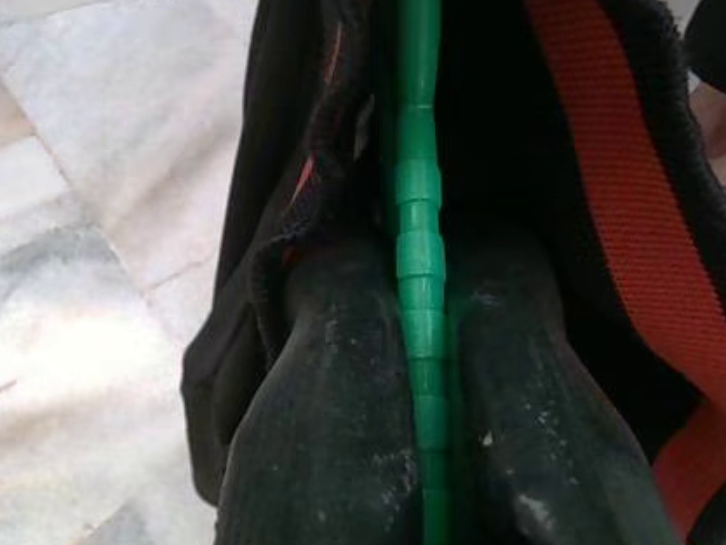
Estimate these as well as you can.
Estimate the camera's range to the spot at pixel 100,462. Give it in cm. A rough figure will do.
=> 77 cm.
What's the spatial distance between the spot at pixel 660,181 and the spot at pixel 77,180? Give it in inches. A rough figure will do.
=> 37 in.
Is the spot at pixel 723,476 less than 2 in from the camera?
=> No.
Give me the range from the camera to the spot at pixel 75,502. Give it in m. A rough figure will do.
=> 0.75 m.
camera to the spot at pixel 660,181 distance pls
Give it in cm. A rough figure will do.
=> 7 cm.
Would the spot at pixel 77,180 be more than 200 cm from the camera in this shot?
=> No.
